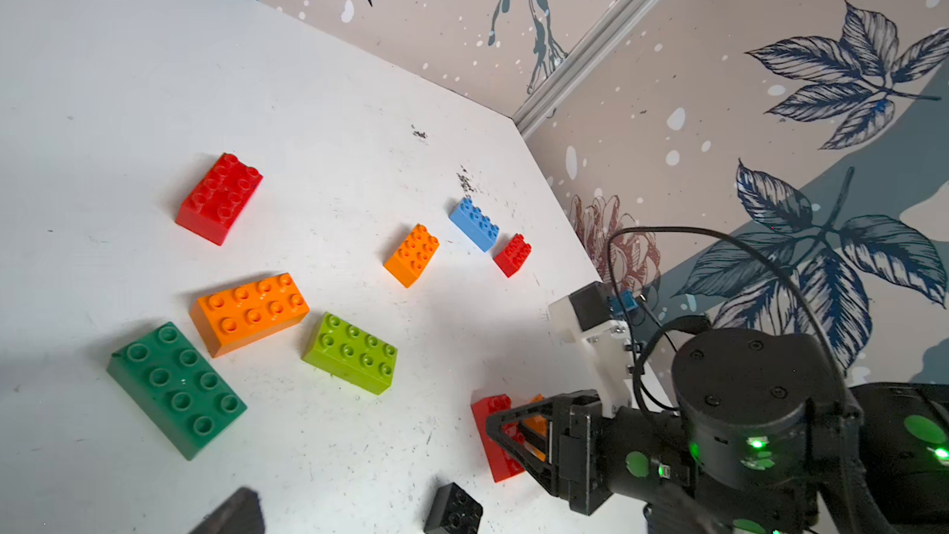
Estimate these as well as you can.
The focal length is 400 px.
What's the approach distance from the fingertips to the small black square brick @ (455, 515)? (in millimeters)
Approx. 117 mm.
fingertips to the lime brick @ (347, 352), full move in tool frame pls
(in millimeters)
Go 77 mm left, 89 mm down and 173 mm forward.
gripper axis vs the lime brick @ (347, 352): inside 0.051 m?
No.
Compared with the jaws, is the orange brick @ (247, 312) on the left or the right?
Hmm, left.
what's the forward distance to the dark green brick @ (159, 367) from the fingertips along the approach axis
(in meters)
That'd be 0.104 m.
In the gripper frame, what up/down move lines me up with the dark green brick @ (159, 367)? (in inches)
It's 1.8 in down.
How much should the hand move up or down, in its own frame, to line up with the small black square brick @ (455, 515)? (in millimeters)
It's 176 mm down.
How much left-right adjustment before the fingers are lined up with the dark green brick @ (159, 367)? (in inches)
Something like 6.0 in left.
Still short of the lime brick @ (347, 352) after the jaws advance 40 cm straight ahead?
No.
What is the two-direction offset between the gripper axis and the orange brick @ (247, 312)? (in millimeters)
Go 130 mm left and 46 mm down.
